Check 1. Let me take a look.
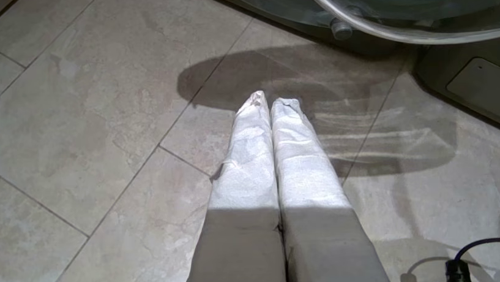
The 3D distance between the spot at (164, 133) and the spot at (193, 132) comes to 2.2 inches.
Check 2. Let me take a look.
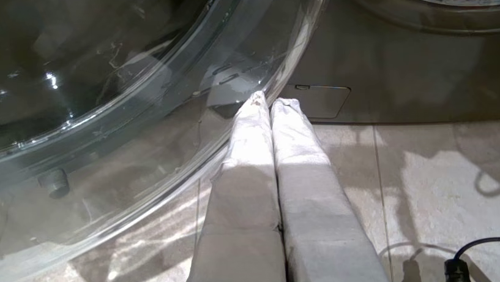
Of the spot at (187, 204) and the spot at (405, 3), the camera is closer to the spot at (405, 3).
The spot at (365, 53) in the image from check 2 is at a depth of 22.9 inches.
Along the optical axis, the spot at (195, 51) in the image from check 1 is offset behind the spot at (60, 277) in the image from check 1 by 7.7 inches.
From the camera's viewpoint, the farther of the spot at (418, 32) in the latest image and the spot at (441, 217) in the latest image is the spot at (441, 217) in the latest image.
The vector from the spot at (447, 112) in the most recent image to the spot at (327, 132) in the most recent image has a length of 8.7 inches.
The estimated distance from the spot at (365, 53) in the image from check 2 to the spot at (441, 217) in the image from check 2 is 13.9 inches.
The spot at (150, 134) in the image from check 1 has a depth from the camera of 30.4 inches.
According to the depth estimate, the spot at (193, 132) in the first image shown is 30.7 inches from the camera.
